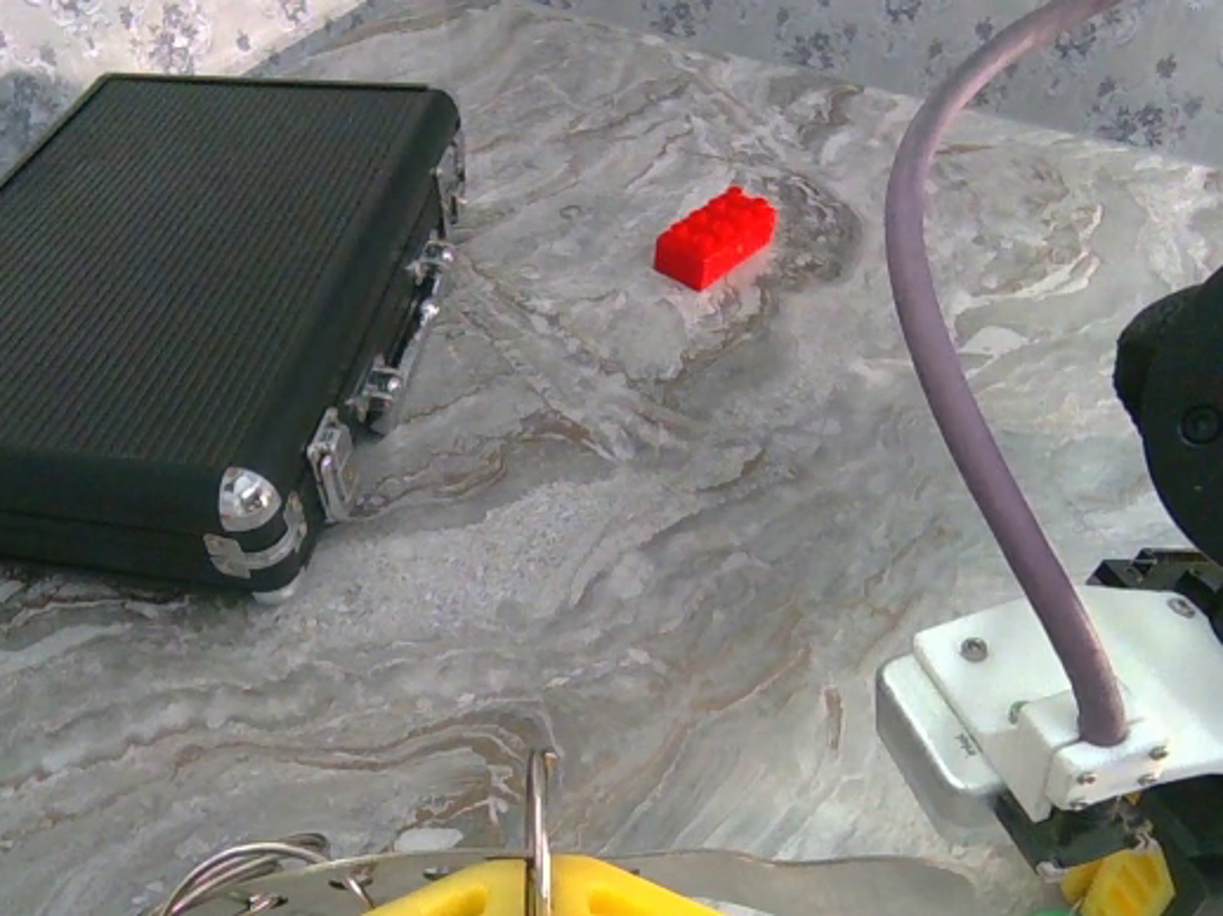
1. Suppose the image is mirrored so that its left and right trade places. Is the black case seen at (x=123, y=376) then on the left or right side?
right
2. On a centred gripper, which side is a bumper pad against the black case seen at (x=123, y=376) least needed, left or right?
right
